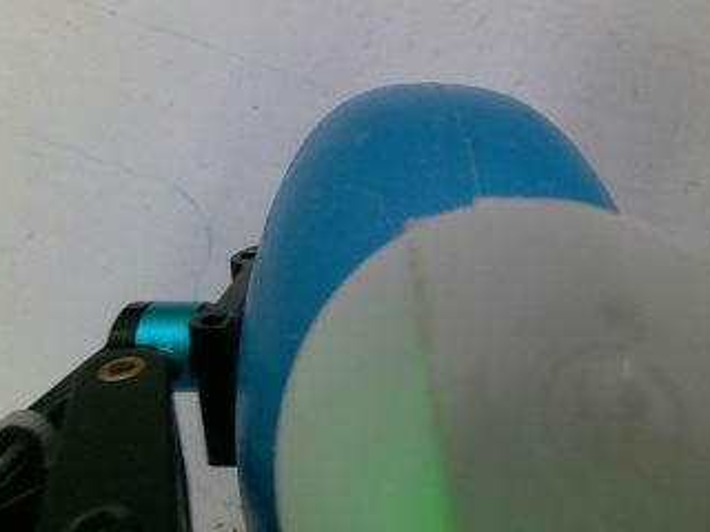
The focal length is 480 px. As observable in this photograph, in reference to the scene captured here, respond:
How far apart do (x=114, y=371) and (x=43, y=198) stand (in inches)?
7.10

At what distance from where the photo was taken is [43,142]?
22.9cm

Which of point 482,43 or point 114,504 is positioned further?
point 482,43

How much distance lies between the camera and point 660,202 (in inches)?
8.74

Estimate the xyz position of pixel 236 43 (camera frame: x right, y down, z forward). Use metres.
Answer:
(-0.058, -0.109, 0.237)

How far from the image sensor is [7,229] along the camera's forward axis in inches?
8.77

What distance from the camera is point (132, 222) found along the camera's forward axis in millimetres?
223

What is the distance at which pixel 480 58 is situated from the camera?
235mm

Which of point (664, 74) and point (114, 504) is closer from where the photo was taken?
point (114, 504)

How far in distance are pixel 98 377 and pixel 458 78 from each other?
0.690ft

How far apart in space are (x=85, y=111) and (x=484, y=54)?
19.4cm

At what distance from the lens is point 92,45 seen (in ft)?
0.777

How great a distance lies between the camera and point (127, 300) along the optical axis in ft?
0.714

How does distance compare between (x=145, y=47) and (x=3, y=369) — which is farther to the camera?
(x=145, y=47)

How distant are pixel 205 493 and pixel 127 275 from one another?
100mm

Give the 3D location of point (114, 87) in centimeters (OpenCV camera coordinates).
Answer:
(-11.4, -8.5, 23.4)

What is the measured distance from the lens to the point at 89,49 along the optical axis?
23.7 cm
